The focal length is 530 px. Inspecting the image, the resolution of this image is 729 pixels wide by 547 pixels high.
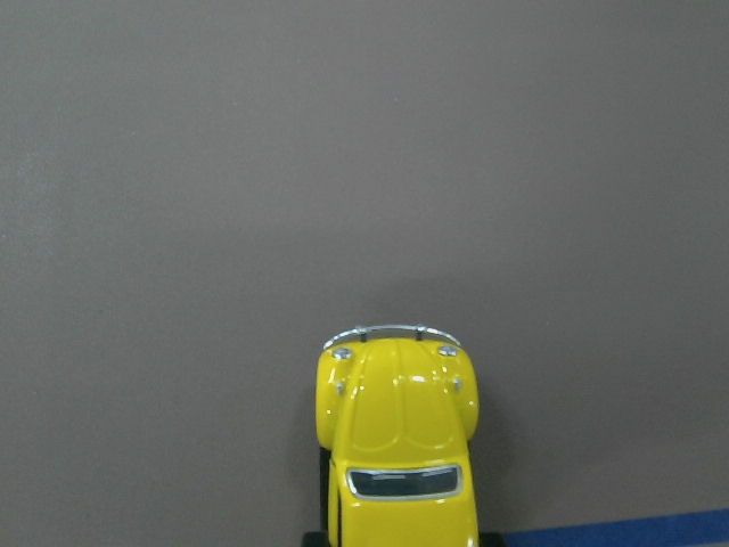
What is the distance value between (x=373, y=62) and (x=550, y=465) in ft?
0.56

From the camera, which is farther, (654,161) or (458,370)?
(654,161)

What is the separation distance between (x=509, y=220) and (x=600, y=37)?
0.10 meters

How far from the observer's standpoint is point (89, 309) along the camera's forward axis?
18.4 cm

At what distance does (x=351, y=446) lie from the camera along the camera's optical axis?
5.14 inches

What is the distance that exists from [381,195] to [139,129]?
3.84 inches

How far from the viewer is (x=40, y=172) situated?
19.7 centimetres

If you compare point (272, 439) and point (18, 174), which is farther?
point (18, 174)

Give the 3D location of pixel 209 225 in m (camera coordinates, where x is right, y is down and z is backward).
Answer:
(-0.058, -0.019, -0.196)

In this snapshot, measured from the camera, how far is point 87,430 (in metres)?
0.17

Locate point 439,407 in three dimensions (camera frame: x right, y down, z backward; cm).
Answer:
(1.9, 3.3, -13.4)

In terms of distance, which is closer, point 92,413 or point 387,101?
point 92,413

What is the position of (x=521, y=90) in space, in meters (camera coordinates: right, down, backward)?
(0.066, -0.078, -0.223)

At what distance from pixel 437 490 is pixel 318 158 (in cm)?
13.2

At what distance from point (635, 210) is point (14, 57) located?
0.839ft

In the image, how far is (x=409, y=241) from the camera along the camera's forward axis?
0.654 feet

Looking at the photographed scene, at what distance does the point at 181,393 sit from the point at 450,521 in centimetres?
10.0

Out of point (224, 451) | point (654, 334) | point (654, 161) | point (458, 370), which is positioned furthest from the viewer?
point (654, 161)

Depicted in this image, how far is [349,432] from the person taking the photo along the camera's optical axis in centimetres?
13.2

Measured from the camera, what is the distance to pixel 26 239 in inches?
7.45

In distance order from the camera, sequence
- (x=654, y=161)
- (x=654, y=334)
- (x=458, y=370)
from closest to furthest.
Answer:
(x=458, y=370) < (x=654, y=334) < (x=654, y=161)

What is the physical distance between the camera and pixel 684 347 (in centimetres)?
19.4

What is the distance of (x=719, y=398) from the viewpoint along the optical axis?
0.620 ft
